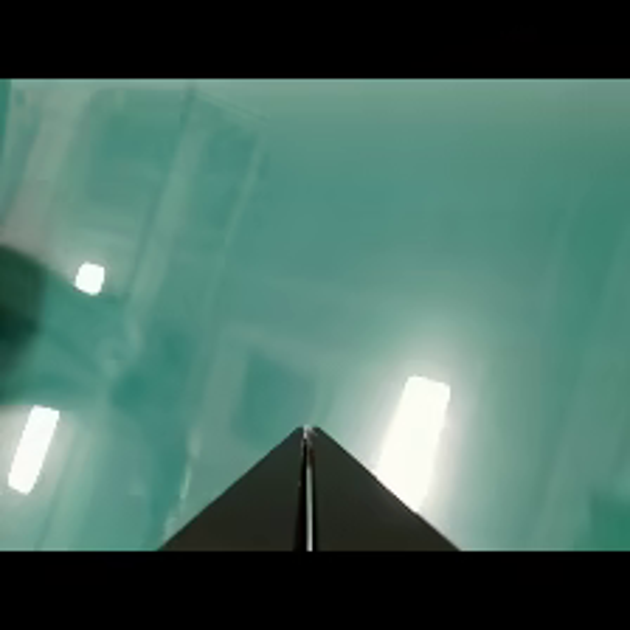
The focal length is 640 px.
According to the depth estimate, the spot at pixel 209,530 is 11 cm from the camera.
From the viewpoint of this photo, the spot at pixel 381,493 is 13 cm away.
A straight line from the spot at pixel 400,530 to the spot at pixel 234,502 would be 3 cm long.
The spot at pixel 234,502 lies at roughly 12 cm from the camera.
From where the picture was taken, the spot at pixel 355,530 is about 11 cm away.
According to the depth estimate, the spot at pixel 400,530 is 11 cm from the camera.
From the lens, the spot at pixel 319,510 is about 12 cm away.
